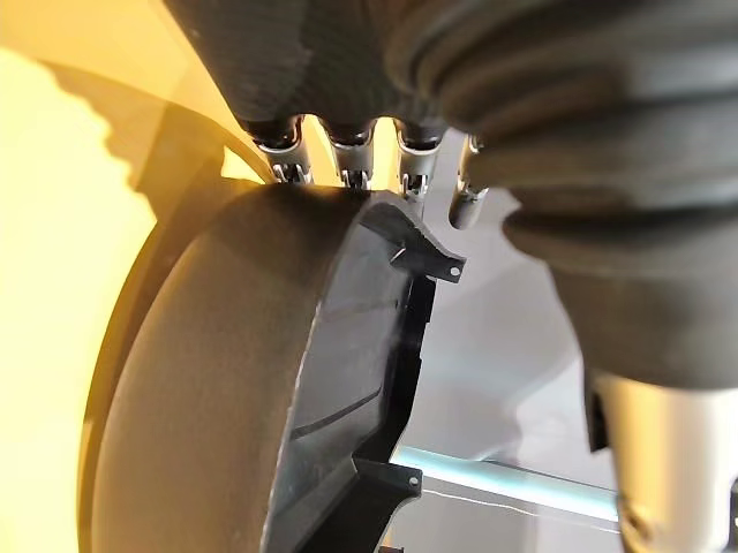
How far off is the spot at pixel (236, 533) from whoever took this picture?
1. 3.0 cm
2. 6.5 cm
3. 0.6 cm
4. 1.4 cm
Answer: 2
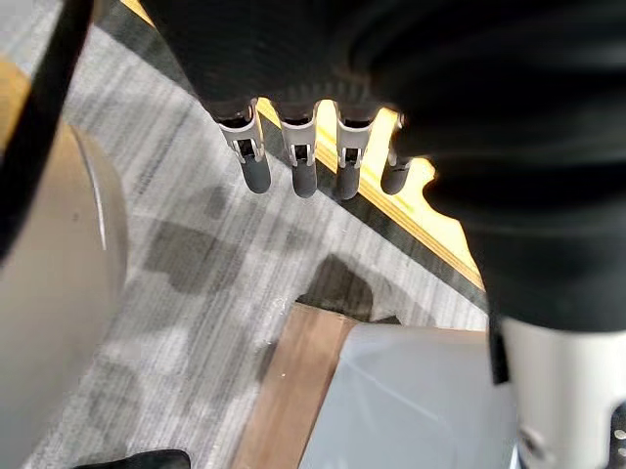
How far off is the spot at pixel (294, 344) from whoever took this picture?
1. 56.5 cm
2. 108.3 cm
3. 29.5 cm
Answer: 1
